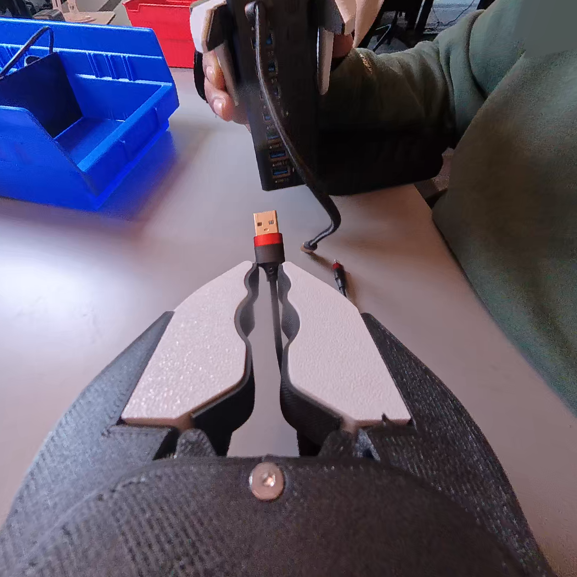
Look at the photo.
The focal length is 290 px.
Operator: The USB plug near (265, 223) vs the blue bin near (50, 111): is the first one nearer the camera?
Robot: yes
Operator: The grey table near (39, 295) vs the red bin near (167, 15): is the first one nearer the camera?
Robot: yes
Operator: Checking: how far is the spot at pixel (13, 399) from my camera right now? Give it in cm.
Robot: about 17.3 cm
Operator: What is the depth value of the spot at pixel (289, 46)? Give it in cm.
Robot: about 17.7 cm
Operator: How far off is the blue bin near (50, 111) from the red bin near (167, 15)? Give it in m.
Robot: about 0.367 m
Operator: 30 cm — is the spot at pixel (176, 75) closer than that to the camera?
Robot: no
